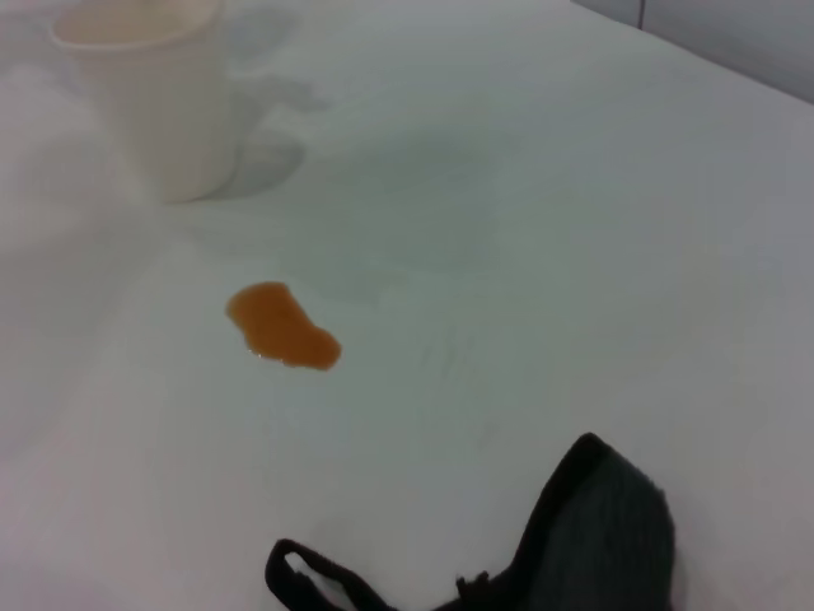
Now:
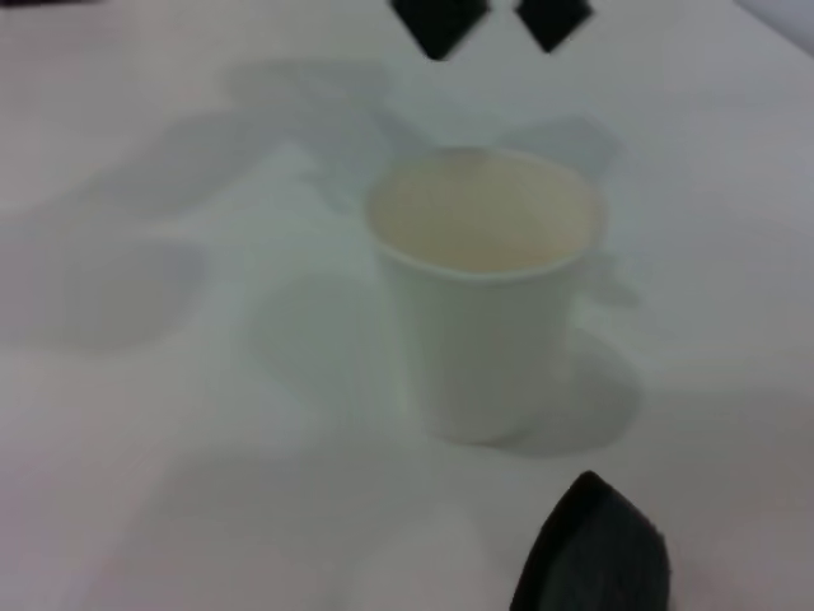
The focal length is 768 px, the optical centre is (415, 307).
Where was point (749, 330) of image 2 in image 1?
[375, 104]
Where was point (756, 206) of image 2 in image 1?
[380, 36]
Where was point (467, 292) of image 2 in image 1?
[129, 60]
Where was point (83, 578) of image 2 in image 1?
out of view
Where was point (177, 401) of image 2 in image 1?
out of view
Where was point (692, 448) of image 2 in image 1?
[338, 170]
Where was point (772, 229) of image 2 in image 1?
[391, 47]
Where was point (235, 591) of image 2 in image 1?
[24, 312]
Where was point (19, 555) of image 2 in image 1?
out of view
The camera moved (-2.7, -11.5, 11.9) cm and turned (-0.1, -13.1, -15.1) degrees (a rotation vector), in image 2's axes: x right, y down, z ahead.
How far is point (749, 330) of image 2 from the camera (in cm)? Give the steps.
Match in image 1: (375, 104)
Lens distortion: small
Corrected for the turn = (375, 104) rotated by (0.1, 13.1, 15.1) degrees = (606, 118)
Disparity in y = 118 − 330 = -212 px
Pixels from centre = 118 − 307 = -189 px
Depth = (focal length × move down − pixels from centre × move ahead) ÷ disparity = (768 × (-11.5) − (-189) × 11.9) ÷ (-212) = (-8832 − (-2249.1)) ÷ (-212) = -6582.9 ÷ (-212) = 31.1 cm
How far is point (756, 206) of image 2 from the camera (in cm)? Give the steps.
Match in image 1: (380, 36)
Lens distortion: small
Corrected for the turn = (380, 36) rotated by (0.1, 13.1, 15.1) degrees = (630, 51)
Disparity in y = 51 − 206 = -155 px
Pixels from centre = 51 − 307 = -256 px
Depth = (focal length × move down − pixels from centre × move ahead) ÷ disparity = (768 × (-11.5) − (-256) × 11.9) ÷ (-155) = (-8832 − (-3046.4)) ÷ (-155) = -5785.6 ÷ (-155) = 37.3 cm
